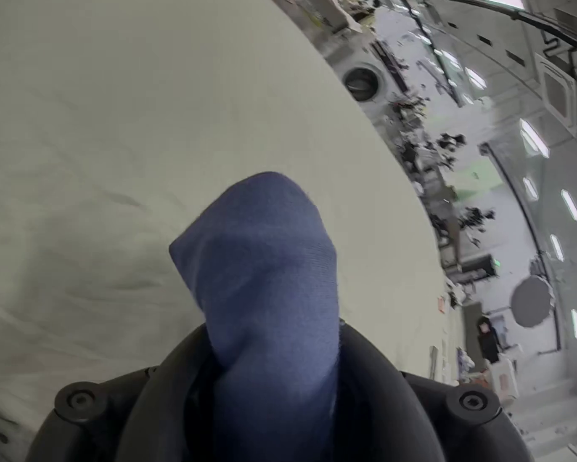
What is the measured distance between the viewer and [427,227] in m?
1.348

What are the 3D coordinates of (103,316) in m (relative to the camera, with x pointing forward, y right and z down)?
(0.141, -0.141, 0.070)

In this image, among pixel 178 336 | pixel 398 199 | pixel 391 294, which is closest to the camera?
pixel 178 336

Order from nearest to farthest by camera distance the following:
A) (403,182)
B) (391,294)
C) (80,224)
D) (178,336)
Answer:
(80,224) → (178,336) → (391,294) → (403,182)

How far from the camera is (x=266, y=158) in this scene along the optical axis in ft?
1.118

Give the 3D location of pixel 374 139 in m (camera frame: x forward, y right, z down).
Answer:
(0.920, 0.367, -0.379)

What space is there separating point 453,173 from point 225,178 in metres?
6.681

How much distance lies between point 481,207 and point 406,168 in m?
2.063

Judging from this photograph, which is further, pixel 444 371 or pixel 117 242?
pixel 444 371

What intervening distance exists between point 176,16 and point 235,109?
0.217 meters

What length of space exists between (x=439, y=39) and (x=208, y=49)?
398.28 inches

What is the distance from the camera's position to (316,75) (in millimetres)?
648

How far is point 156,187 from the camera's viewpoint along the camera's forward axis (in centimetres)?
20.3

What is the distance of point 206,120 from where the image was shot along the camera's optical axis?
270 mm

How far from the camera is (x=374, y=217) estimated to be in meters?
0.619

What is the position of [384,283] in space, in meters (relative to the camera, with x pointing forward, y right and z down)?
(0.557, 0.238, 0.135)

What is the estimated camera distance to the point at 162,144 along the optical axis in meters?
0.216

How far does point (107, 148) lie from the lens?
0.549 ft

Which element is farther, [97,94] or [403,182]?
[403,182]

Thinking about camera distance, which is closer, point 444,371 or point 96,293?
point 96,293

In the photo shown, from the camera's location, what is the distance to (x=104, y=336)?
137 mm

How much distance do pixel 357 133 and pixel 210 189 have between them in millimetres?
671

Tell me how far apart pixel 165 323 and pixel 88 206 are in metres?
0.118
